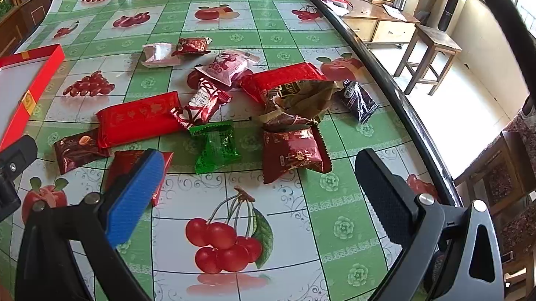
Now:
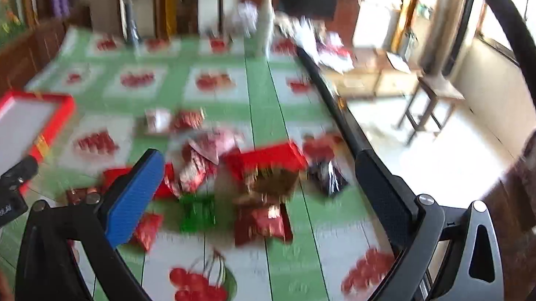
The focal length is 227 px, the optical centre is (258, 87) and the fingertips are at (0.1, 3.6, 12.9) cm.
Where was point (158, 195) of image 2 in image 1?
[163, 130]
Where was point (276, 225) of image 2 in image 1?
[312, 148]
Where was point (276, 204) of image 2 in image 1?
[308, 125]
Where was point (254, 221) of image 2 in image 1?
[285, 145]
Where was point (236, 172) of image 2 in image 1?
[254, 94]
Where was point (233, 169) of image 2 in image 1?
[250, 92]
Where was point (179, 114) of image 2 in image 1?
[181, 41]
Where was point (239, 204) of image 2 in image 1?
[267, 123]
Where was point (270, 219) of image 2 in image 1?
[305, 141]
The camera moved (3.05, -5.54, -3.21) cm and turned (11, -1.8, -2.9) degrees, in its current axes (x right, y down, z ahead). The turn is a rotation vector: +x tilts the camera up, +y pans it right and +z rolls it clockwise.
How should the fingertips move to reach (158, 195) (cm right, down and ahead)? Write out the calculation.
Same point in image 1: (163, 130)
Lens distortion: too large to triangulate
Estimated depth ≈ 23.7 cm
Right of the camera ≈ -12.5 cm
Down from the camera ≈ 13.4 cm
From the fingertips = (right, down, depth) − fingertips = (-12.5, 13.4, 23.7) − (0.1, 3.6, 12.9) = (-12.6, 9.8, 10.8) cm
Would the fingertips close on that exact spot? no
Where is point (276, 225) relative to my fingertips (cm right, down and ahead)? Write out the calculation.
Same point in image 1: (312, 148)
Lens distortion: large, but it has little effect on this depth
Without the rotation = (312, 148) rotated by (-11, 1.8, 2.9) degrees = (319, 202)
Disparity in x = 319 − 276 = 43 px
Pixels from centre = 319 − 258 = 61 px
Depth = (focal length × move right − pixels from centre × move ahead) ÷ disparity = (227 × 3.05 − 61 × (-3.21)) ÷ 43 = (692.35 − (-195.81)) ÷ 43 = 888.16 ÷ 43 = 20.7 cm
Right of the camera ≈ 1.9 cm
Down from the camera ≈ 14.6 cm
From the fingertips = (right, down, depth) − fingertips = (1.9, 14.6, 20.7) − (0.1, 3.6, 12.9) = (1.8, 11.0, 7.8) cm
Would the fingertips close on that exact spot? no
